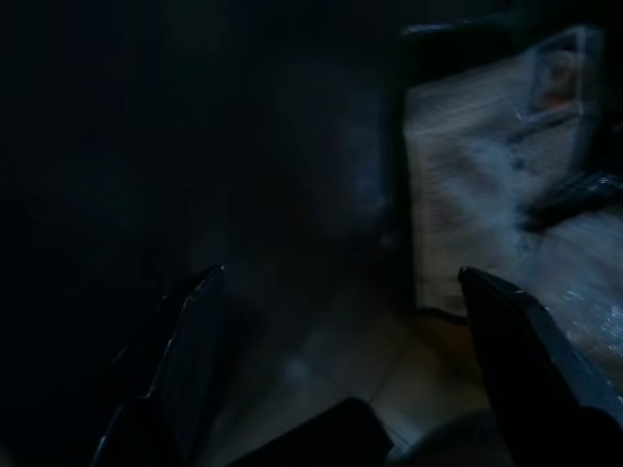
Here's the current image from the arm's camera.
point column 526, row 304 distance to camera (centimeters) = 8.4
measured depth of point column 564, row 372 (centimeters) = 6.8
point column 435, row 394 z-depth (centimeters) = 90.9
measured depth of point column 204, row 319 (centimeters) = 9.3
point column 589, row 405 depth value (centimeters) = 6.2
